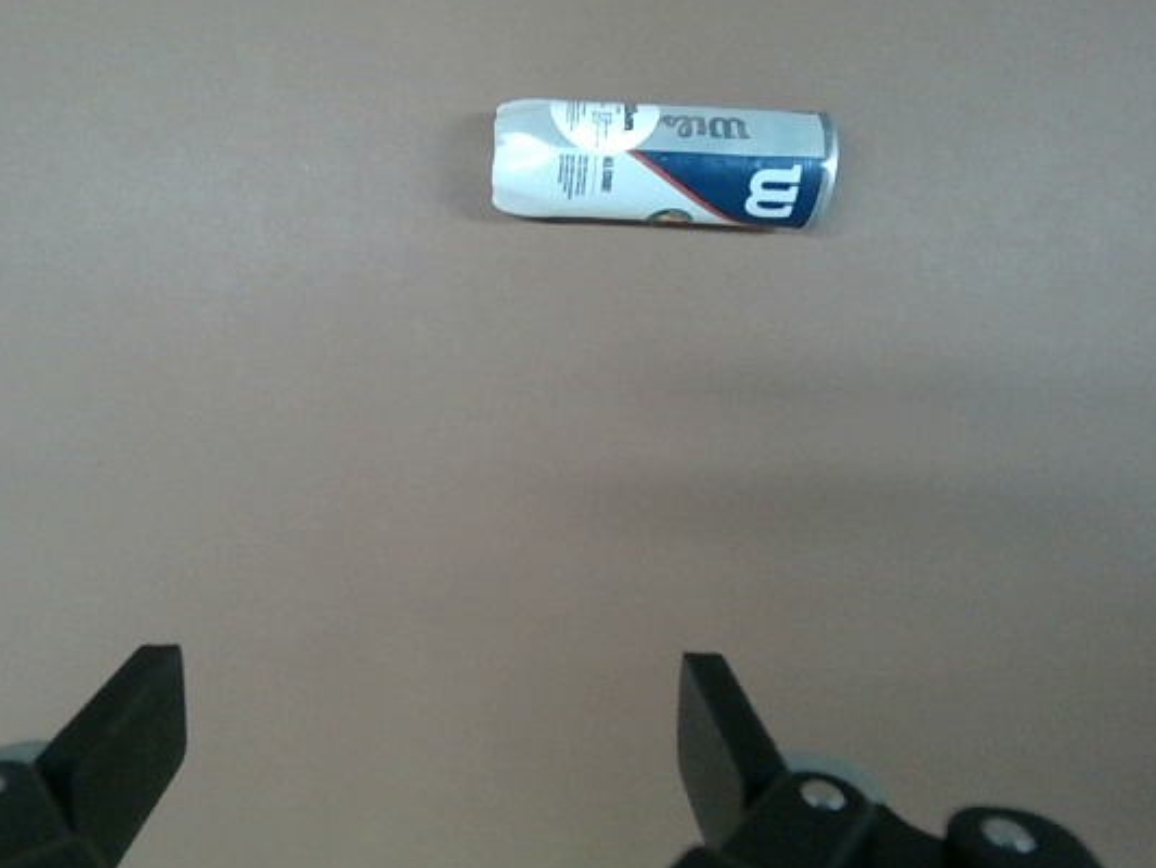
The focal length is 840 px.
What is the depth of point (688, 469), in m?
0.621
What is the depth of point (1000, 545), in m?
0.620
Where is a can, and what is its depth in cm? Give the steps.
Pixel: (606, 161)
Opposite edges: (495, 156), (836, 172)
Span in the image = sqrt((836 - 495)^2 + (172 - 156)^2) = 341 px
Physical span: about 21.2 cm
Depth = focal length * physical span / span in the image = 840 * 21.2 / 341 = 52.2 cm
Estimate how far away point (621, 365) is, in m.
0.613
